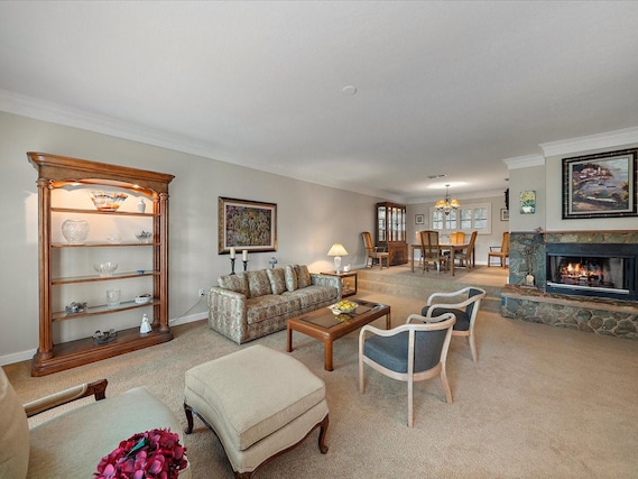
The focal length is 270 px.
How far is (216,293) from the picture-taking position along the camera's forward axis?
3.65m

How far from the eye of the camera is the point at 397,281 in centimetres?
606

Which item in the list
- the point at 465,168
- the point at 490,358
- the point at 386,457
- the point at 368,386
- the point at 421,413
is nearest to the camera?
the point at 386,457

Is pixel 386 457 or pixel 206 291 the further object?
pixel 206 291

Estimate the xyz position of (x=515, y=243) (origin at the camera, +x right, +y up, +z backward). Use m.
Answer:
(3.44, -0.08, -4.64)

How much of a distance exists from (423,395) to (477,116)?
303 centimetres

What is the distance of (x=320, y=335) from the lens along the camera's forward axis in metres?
2.68

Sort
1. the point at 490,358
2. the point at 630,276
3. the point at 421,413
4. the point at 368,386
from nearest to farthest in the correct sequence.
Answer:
1. the point at 421,413
2. the point at 368,386
3. the point at 490,358
4. the point at 630,276

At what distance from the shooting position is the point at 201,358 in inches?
116

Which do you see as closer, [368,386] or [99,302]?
[368,386]

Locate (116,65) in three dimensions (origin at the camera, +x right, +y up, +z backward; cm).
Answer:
(-167, 143, -227)

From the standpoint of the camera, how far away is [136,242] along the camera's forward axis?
11.3ft

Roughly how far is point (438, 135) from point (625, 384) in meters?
3.22

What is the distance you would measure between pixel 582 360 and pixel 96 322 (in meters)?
5.49

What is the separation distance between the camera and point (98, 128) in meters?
3.25

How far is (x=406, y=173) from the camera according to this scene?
588 centimetres

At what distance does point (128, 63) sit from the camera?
7.34 ft

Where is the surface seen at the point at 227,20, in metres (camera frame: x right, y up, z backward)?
(-0.60, 1.44, -1.79)

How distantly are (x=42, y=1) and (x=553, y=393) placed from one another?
4.60m

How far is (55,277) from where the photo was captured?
303 centimetres

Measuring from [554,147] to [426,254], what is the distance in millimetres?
3091

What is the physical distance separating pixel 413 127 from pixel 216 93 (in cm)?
234

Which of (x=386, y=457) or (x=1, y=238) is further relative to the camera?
(x=1, y=238)
